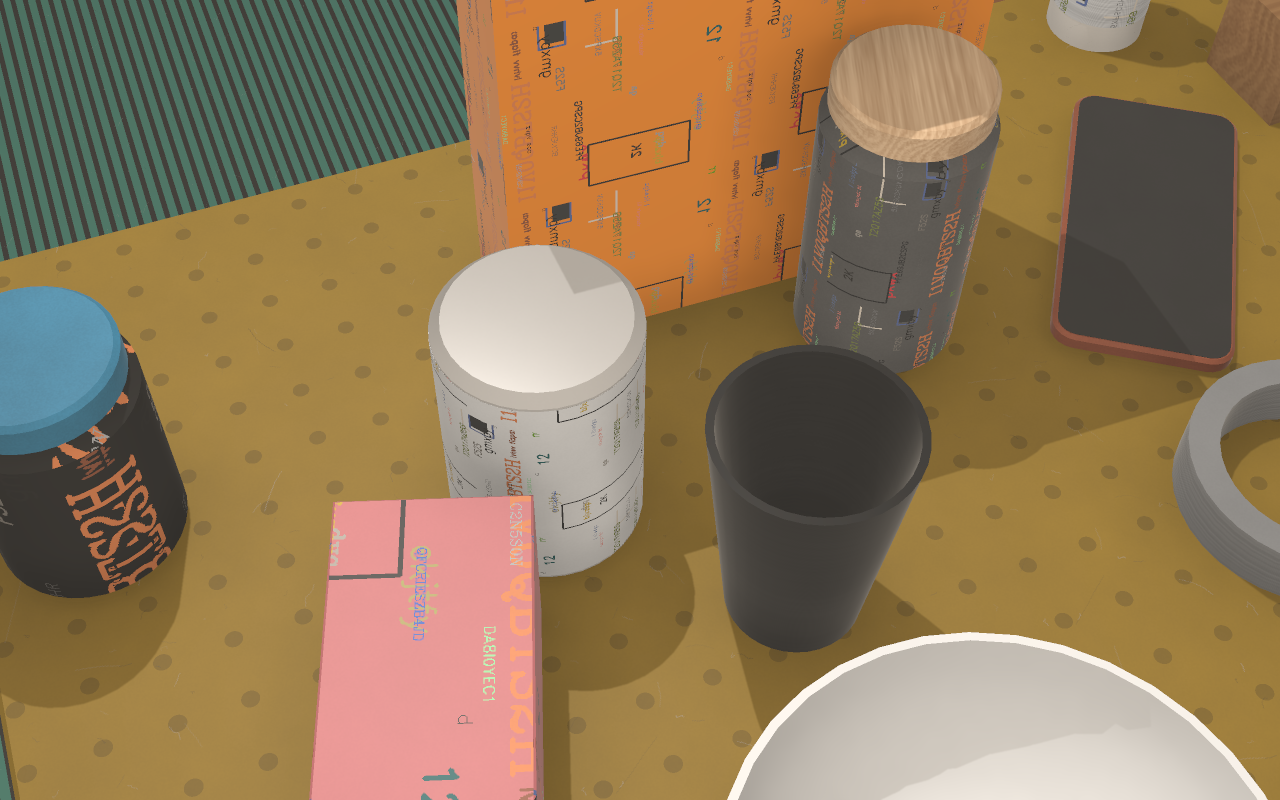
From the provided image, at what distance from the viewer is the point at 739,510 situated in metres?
0.530

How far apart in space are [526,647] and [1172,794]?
213 mm

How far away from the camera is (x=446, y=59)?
6.864 ft

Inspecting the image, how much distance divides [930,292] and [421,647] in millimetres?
251

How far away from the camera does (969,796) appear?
0.554 metres

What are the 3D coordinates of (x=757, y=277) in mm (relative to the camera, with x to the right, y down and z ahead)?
(50, -53, 704)

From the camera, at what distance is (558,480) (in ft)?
1.856

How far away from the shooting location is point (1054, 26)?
81.5cm

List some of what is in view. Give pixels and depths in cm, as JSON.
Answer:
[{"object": "cup", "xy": [811, 464], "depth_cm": 59.8}, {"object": "can", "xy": [545, 395], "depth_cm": 53.3}]

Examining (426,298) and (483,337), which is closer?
(483,337)

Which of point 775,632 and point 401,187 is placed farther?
point 401,187

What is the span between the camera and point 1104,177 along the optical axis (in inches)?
29.25

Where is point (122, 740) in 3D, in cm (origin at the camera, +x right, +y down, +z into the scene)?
(-18.1, 11.9, 57.5)

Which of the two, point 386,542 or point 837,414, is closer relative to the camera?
point 386,542

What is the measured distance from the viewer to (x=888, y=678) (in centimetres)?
53.8

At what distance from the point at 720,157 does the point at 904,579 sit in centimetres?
17.7

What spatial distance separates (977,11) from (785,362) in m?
0.171

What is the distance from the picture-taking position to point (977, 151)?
1.945ft
